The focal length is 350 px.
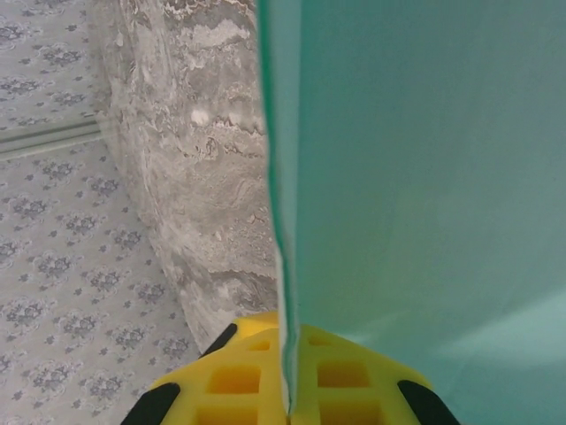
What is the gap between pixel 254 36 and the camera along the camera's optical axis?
0.179 m

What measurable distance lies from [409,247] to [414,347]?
0.157 feet

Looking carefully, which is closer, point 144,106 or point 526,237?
point 526,237

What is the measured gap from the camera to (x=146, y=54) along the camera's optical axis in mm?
315

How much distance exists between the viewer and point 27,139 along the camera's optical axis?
62.9cm

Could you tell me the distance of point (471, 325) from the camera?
0.135 metres

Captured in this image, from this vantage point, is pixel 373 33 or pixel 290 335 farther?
pixel 373 33

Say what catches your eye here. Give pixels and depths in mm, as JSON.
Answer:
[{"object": "card", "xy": [425, 177], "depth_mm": 128}]

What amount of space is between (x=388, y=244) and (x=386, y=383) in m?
0.086

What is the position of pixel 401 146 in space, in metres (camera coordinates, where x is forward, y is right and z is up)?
(0.130, 0.044, 0.025)

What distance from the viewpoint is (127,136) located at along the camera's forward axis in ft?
1.611

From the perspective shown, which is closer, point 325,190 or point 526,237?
point 526,237

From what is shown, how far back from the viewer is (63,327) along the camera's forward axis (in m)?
0.584

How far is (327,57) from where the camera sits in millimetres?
134

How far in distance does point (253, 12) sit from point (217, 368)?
16.7 centimetres

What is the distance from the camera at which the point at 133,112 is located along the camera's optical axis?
41.9 cm

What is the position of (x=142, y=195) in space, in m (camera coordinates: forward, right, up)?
(0.549, -0.225, 0.028)

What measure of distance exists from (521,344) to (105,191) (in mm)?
705
